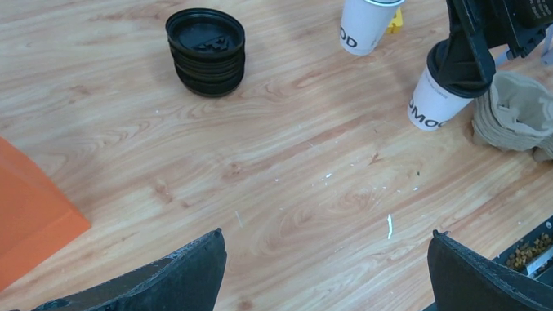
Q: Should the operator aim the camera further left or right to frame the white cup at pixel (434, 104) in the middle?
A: right
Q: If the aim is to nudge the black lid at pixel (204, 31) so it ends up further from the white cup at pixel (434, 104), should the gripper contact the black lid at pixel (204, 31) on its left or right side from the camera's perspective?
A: right
